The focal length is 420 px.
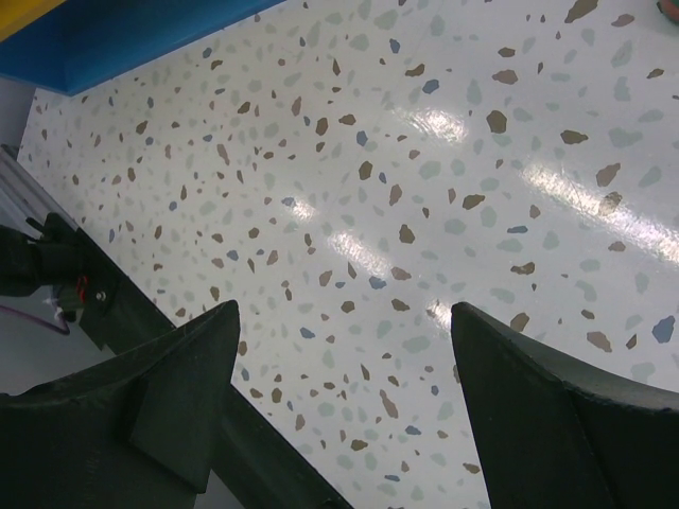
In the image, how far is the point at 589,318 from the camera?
33.6 centimetres

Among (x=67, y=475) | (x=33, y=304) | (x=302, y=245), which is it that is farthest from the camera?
(x=33, y=304)

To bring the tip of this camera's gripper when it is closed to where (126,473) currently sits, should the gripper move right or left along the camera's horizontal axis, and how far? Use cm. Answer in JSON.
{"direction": "left", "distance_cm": 3.8}

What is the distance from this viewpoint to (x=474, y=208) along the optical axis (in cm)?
37.3

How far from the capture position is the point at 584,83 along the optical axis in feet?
1.080

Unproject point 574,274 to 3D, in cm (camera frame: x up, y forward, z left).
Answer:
(-1.1, 33.9, -18.6)

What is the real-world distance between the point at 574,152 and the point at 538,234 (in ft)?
0.235

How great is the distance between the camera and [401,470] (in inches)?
16.44

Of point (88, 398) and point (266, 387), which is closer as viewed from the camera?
point (88, 398)

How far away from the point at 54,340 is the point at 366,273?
58.5 cm

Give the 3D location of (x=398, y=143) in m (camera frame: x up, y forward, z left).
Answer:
(0.113, 0.403, -0.049)

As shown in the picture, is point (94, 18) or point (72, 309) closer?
point (94, 18)

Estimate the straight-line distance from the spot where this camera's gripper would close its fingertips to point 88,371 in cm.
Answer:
8.3

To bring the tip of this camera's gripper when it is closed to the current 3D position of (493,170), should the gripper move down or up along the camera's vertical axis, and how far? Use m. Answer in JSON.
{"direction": "up", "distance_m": 0.097}

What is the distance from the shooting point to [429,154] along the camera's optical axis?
15.35 inches

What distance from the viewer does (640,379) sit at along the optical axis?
1.056ft

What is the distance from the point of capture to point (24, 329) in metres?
0.731

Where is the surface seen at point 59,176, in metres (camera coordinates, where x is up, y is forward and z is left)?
(0.137, 0.667, 0.466)

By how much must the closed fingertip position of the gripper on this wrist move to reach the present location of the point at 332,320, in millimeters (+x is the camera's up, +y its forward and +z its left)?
(-46, 297, 15)

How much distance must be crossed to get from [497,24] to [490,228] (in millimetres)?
176

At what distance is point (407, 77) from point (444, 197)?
0.120 metres

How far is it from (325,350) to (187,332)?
35.2 cm

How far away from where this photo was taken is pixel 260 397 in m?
0.497

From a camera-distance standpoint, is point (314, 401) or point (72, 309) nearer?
point (314, 401)

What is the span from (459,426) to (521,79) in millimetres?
315

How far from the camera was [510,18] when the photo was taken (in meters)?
0.351

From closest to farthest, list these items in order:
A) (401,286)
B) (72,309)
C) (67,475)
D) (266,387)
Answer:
(67,475) → (401,286) → (266,387) → (72,309)
